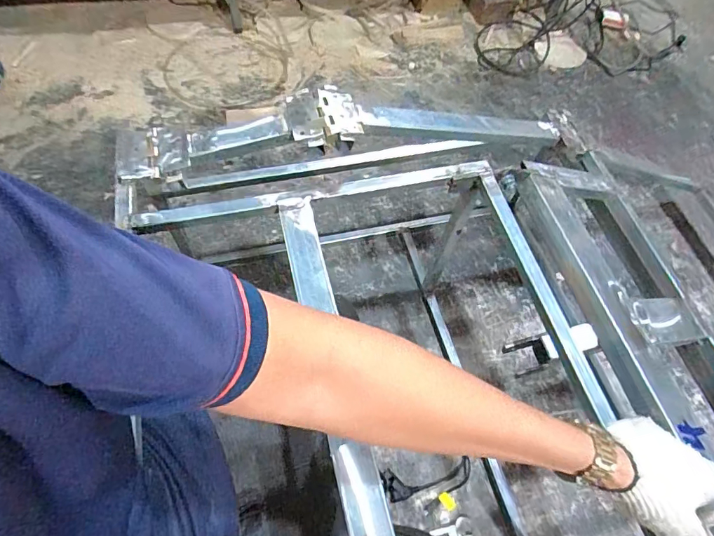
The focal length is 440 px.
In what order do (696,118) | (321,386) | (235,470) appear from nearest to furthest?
(321,386)
(235,470)
(696,118)

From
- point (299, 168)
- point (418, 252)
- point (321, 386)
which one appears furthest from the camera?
point (418, 252)

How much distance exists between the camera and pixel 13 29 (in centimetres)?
116.0

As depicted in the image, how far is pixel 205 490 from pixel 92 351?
30.5 cm

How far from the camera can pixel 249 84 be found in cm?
109.6

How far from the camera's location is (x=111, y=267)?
0.205 m

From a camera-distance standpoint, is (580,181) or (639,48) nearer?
(580,181)

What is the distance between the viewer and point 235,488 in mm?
468

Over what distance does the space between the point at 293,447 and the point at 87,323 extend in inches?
15.70

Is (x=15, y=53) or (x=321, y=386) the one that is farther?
(x=15, y=53)

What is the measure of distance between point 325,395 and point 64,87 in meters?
1.213

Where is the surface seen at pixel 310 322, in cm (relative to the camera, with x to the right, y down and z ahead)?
(-3.1, 3.6, 28.7)

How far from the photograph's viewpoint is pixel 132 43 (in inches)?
46.29

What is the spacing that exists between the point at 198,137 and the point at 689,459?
1.982 ft

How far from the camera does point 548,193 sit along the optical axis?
1.900 ft

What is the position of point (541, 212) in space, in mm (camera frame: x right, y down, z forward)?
(234, -70, 558)

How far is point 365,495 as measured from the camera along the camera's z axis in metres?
0.382

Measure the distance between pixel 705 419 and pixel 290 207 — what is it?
32.06 inches

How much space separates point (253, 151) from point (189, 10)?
3.025ft

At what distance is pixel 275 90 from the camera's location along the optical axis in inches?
42.59

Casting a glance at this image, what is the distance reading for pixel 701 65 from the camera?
1164mm

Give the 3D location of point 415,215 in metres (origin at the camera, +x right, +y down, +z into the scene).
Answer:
(0.129, -0.115, 0.969)

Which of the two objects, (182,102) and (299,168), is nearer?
(299,168)
